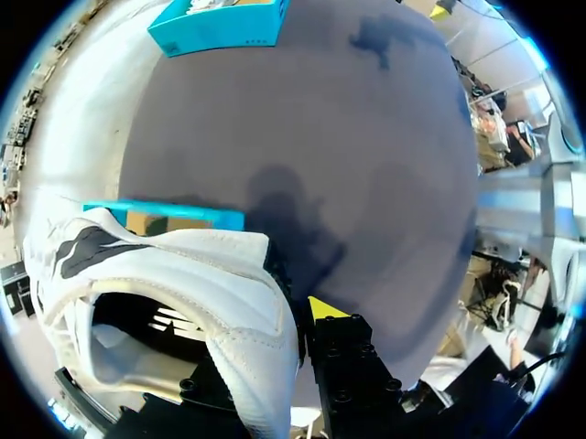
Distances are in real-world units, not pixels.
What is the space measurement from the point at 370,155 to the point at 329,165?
0.304 feet

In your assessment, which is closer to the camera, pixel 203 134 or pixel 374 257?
pixel 203 134

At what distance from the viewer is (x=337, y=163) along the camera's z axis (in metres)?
0.35

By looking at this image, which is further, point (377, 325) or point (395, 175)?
point (377, 325)

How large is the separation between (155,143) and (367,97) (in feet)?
1.58

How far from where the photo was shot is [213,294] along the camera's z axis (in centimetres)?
6.7

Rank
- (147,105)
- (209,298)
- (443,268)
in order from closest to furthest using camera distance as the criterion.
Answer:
(209,298), (147,105), (443,268)

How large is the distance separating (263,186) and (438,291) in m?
0.52

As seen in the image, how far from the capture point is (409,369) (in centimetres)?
42.0

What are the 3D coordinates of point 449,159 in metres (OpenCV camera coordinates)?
(0.414, -0.170, 0.362)

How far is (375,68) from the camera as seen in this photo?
331 millimetres

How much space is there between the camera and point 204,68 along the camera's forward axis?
0.31 meters

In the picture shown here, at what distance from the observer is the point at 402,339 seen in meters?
0.40

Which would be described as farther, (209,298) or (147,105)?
(147,105)

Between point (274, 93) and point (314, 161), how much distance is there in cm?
16.8

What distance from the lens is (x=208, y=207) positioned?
1.118 feet

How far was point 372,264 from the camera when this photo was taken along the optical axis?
371mm

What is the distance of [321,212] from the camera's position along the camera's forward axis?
355mm

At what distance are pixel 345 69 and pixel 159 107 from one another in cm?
44.1

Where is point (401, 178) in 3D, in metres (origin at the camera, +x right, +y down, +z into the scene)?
(0.235, -0.097, 0.358)

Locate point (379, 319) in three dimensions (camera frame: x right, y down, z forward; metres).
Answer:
(0.209, 0.227, 0.386)

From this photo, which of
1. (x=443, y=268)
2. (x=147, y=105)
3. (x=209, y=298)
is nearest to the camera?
(x=209, y=298)

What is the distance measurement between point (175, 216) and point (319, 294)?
32.5 centimetres
